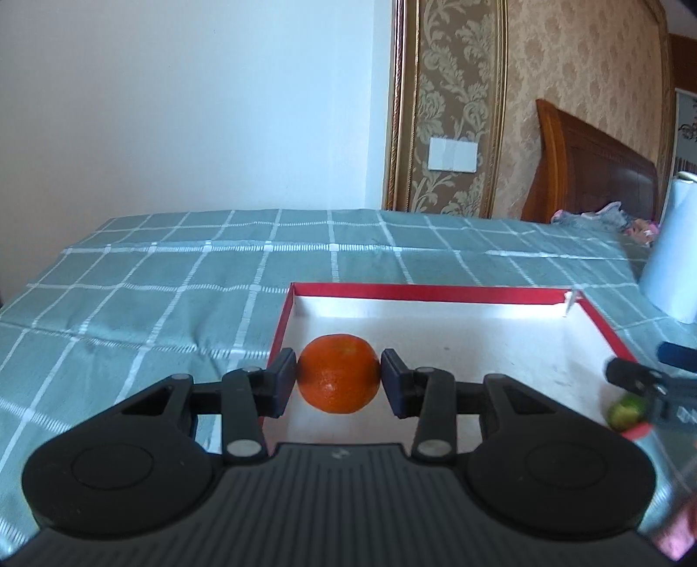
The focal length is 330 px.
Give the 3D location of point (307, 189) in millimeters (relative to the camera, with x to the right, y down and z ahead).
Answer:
(-84, -226, 825)

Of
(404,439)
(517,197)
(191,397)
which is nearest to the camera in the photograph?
(191,397)

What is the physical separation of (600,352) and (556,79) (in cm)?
119.6

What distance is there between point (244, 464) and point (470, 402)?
0.238 ft

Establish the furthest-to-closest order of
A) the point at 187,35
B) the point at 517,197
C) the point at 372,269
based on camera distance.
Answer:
the point at 517,197
the point at 187,35
the point at 372,269

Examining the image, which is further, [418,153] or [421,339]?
[418,153]

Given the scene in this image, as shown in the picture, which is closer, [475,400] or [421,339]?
[475,400]

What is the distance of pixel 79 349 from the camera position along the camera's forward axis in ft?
0.756

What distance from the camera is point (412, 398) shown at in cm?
10.1

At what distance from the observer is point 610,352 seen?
0.229m

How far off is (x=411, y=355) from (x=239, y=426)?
0.213 metres

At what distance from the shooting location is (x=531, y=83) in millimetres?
849

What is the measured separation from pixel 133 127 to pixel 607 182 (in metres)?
1.796

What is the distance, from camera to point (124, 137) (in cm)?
60.2

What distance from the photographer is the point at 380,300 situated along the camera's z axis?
0.302 m

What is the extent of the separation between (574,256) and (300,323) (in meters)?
0.515

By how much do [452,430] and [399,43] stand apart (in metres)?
0.815

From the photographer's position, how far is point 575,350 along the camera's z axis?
10.28 inches

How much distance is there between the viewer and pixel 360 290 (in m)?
0.301

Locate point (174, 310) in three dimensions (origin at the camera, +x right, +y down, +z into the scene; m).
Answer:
(-0.171, 0.036, 0.303)

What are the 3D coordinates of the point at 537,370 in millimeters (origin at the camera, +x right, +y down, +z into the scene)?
(177, 84, 243)

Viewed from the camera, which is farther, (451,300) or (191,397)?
(451,300)

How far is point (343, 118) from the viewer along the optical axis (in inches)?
30.22
